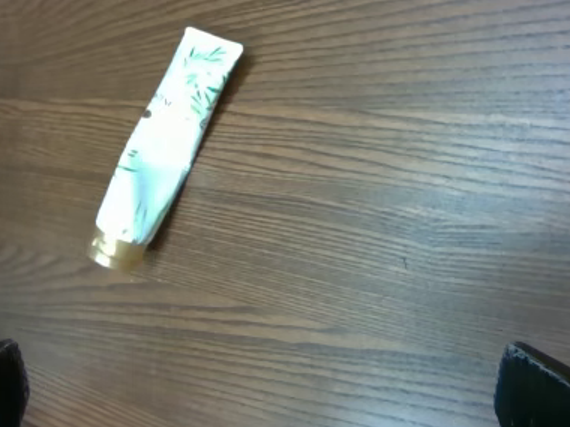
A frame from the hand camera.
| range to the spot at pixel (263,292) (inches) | 15.6 |
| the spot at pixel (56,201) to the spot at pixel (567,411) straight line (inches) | 20.0 |
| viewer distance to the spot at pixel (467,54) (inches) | 13.1 |
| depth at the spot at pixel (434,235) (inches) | 13.5 |
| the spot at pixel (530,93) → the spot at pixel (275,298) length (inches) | 9.2 |
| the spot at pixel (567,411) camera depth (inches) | 3.0 |
